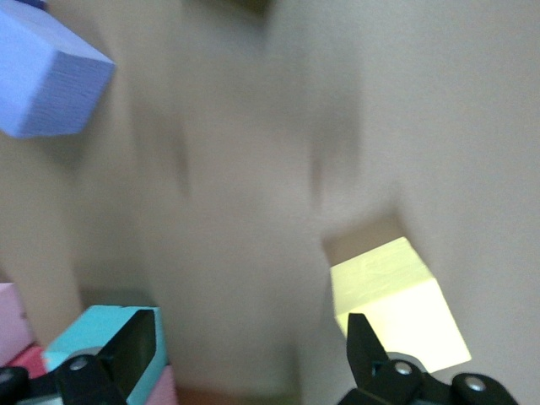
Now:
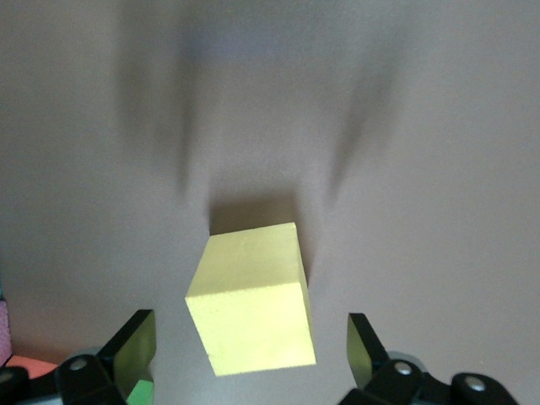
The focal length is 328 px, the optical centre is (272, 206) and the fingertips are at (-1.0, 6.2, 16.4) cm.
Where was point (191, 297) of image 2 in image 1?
[341, 314]
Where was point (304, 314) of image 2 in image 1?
[447, 307]
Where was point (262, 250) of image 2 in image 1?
[385, 264]
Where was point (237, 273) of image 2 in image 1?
[372, 287]
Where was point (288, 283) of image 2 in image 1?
[424, 282]
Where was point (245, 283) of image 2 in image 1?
[384, 291]
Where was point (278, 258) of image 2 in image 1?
[404, 266]
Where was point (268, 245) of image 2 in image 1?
[389, 260]
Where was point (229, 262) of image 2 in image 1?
[362, 281]
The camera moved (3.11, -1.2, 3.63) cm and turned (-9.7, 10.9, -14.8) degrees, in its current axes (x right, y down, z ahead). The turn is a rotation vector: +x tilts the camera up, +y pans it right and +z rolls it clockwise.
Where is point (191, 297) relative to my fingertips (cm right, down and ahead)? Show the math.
Same point in image 1: (341, 314)
Lens distortion: small
Corrected for the turn = (341, 314) rotated by (9.7, -10.9, 14.8) degrees = (255, 260)
Parallax in x = 255 - 191 = 64 px
Pixels from centre = 255 - 272 = -17 px
Depth = (focal length × move right - pixels from centre × move ahead) / parallax = (328 × 3.11 - (-17) × 3.63) / 64 = (1020.08 - (-61.71)) / 64 = 1081.79 / 64 = 16.9 cm
Right of the camera = (x - centre x) × depth / focal length = (191 - 272) × 16.9 / 328 = -4.2 cm
Down from the camera = (y - centre y) × depth / focal length = (297 - 206) × 16.9 / 328 = 4.7 cm
From the fingertips = (right, down, depth) - fingertips = (-4.2, 4.7, 16.9) - (-1.0, 6.2, 16.4) = (-3.2, -1.5, 0.5) cm
Between the fingers? maybe
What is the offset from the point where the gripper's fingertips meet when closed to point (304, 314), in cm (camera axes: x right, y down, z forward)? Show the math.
Same point in image 1: (447, 307)
Lens distortion: small
Corrected for the turn = (447, 307) rotated by (9.7, -10.9, 14.8) degrees = (348, 273)
Parallax in x = 348 - 304 = 44 px
Pixels from centre = 348 - 272 = 76 px
Depth = (focal length × move right - pixels from centre × move ahead) / parallax = (328 × 3.11 - 76 × 3.63) / 44 = (1020.08 - 275.88) / 44 = 744.2 / 44 = 16.9 cm
Right of the camera = (x - centre x) × depth / focal length = (304 - 272) × 16.9 / 328 = 1.6 cm
Down from the camera = (y - centre y) × depth / focal length = (314 - 206) × 16.9 / 328 = 5.6 cm
From the fingertips = (right, down, depth) - fingertips = (1.6, 5.6, 16.9) - (-1.0, 6.2, 16.4) = (2.6, -0.6, 0.5) cm
Between the fingers? maybe
